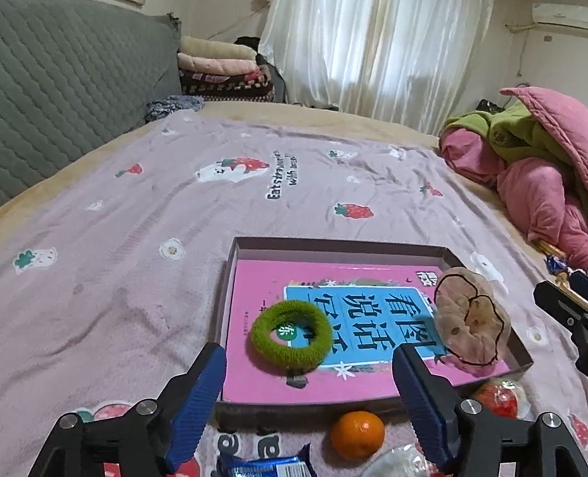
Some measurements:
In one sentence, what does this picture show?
It shows black gripper fingers in front of a shallow pink and blue box holding two ring-like objects, set on a bed with a strawberry-print sheet.
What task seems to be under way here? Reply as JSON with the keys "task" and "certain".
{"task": "possibly picking up small objects and placing them in or taking them out of a shallow box on a bed", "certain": false}
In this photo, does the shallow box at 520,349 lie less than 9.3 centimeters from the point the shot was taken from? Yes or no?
No.
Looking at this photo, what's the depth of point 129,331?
Estimated at 24.9 centimeters.
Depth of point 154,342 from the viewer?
I'd estimate 24.6 centimeters.
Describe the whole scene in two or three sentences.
A shallow dark-edged box with a pink and blue inside sits on a bed covered with a pale printed sheet, and it holds a green ring and a beige, curved piece that looks like a roll of tape or a band. Black gripper fingers reach in from the bottom and right edges, near an orange ball-like object and a few other small items. Behind are a padded grey headboard, folded bedding, a curtained window and a pile of pink and green blankets.
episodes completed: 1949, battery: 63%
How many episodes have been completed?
1949 episodes
